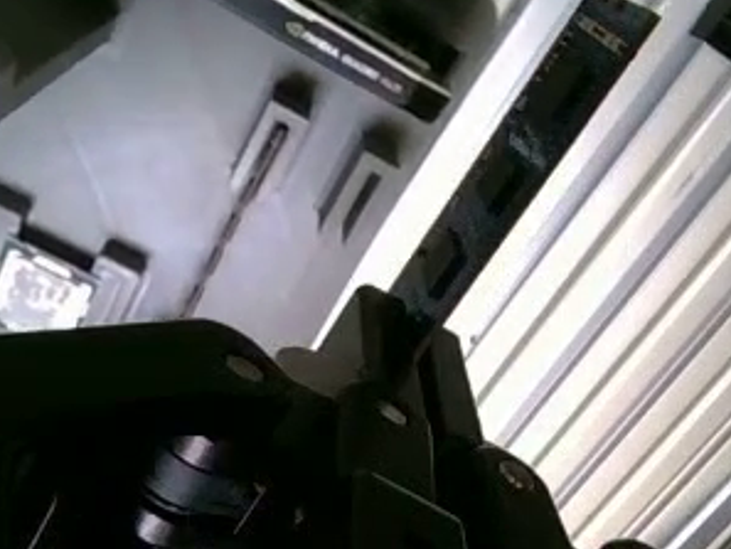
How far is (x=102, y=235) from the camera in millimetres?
369

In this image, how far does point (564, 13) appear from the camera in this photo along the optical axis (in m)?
0.349

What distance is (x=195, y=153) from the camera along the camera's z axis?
14.10 inches

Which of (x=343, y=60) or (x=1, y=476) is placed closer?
(x=1, y=476)

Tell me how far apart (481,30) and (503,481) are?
25.7 cm

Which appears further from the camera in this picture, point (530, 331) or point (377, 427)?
point (530, 331)

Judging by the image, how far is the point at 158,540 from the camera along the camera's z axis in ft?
0.329

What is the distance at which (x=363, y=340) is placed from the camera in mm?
139

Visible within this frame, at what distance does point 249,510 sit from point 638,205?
0.298 m

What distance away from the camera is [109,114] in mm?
352

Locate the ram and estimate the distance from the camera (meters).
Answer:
(535, 151), 0.139 meters

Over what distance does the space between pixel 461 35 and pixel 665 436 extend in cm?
19.1

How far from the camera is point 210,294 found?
37.9cm

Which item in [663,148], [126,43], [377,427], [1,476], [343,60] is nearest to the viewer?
[1,476]

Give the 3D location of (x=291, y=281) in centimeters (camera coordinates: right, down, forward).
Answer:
(-2.9, 0.4, 37.9)

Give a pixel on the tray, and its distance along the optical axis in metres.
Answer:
(131,126), 0.354 metres

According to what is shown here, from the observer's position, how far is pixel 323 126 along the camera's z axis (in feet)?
1.166

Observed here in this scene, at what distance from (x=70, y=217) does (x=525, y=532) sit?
0.290 meters

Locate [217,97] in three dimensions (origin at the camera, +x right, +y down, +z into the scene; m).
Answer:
(-0.052, -0.061, 0.350)
